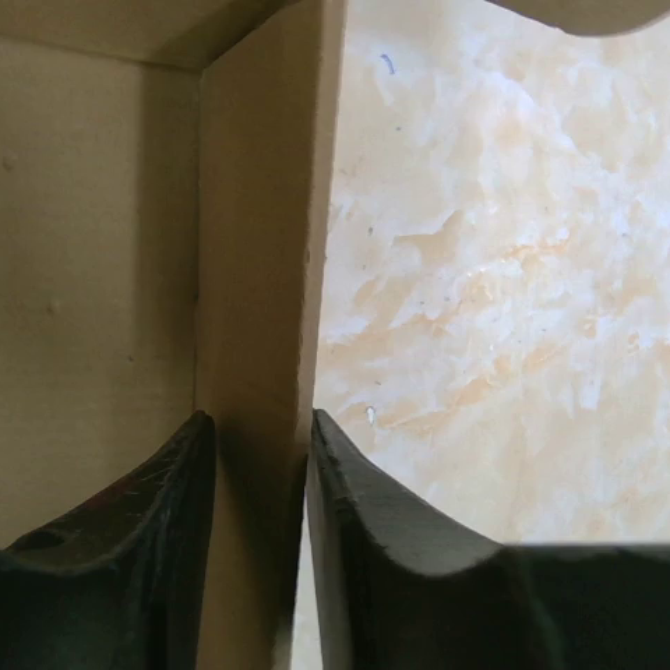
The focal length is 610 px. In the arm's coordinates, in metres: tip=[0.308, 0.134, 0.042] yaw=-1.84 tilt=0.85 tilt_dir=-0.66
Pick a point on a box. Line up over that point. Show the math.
Box: at (7, 184)
Going straight down, the gripper lands at: (226, 402)
Gap right in the picture: about -0.056 m
Gap up in the picture: about 0.056 m
Picture right, in the arm's axes = (cos(yaw), sin(yaw)) = (cos(-1.84), sin(-1.84)) = (-0.266, -0.964)
Picture up, in the arm's axes = (-sin(yaw), cos(yaw)) = (0.964, -0.266)
Move = gap right * picture right + gap up * picture up = -0.056 * (-0.266, -0.964) + 0.056 * (0.964, -0.266) = (0.069, 0.039) m
Target = tip + move = (0.308, 0.134) + (0.069, 0.039) = (0.377, 0.173) m
Distance to move = sqrt(0.069^2 + 0.039^2) = 0.079 m
Lined up before moving (within 0.02 m)? 0.079 >= 0.02, so no
